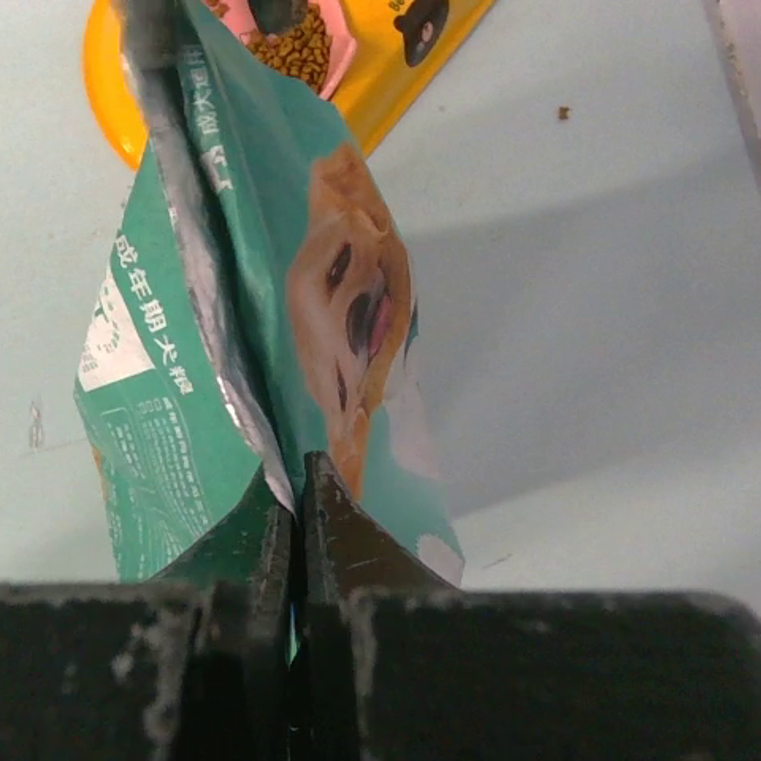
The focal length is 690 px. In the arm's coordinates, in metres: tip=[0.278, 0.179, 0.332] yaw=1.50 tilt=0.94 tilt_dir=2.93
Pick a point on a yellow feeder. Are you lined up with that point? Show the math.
Yellow feeder: pixel (409, 32)
Where the gripper would land if lowered vertically: (213, 428)
Error right in the picture ~ 0.130 m
Error up in the picture ~ 0.267 m
Picture right, in the arm's axes = (cos(yaw), sin(yaw)) = (cos(1.50), sin(1.50)) = (0.071, 0.997)
Picture up, in the arm's axes = (-sin(yaw), cos(yaw)) = (-0.997, 0.071)
Move = error right * picture right + error up * picture up = 0.130 * (0.071, 0.997) + 0.267 * (-0.997, 0.071) = (-0.257, 0.149) m
Goal = tip + move = (0.278, 0.179) + (-0.257, 0.149) = (0.021, 0.328) m
Length of the move = sqrt((-0.257)**2 + 0.149**2) = 0.297 m
Lined up (within 0.02 m)? 0.297 >= 0.02, so no
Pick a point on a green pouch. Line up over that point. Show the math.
Green pouch: pixel (251, 355)
Where the gripper would land if lowered vertically: (213, 428)
Error right in the picture ~ -0.012 m (measured parallel to the ground, though from here the point appears right of the landing spot)
Error up in the picture ~ 0.022 m
Picture right, in the arm's axes = (cos(yaw), sin(yaw)) = (cos(1.50), sin(1.50)) = (0.071, 0.997)
Picture up, in the arm's axes = (-sin(yaw), cos(yaw)) = (-0.997, 0.071)
Move = error right * picture right + error up * picture up = -0.012 * (0.071, 0.997) + 0.022 * (-0.997, 0.071) = (-0.023, -0.010) m
Goal = tip + move = (0.278, 0.179) + (-0.023, -0.010) = (0.255, 0.169) m
Length of the move = sqrt((-0.023)**2 + (-0.010)**2) = 0.025 m
Lined up before the move (within 0.02 m)? 0.025 >= 0.02, so no
